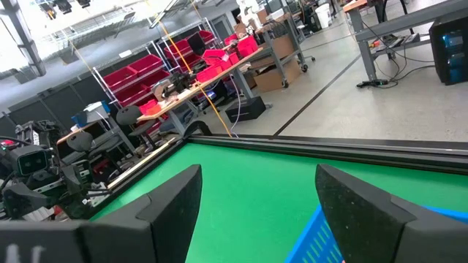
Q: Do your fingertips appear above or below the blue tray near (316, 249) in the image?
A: above
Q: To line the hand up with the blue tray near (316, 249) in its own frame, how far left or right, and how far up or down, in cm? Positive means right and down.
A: 5.8, 10.7
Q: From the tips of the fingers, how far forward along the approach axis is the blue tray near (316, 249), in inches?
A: 2.2
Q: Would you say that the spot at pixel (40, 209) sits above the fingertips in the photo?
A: no
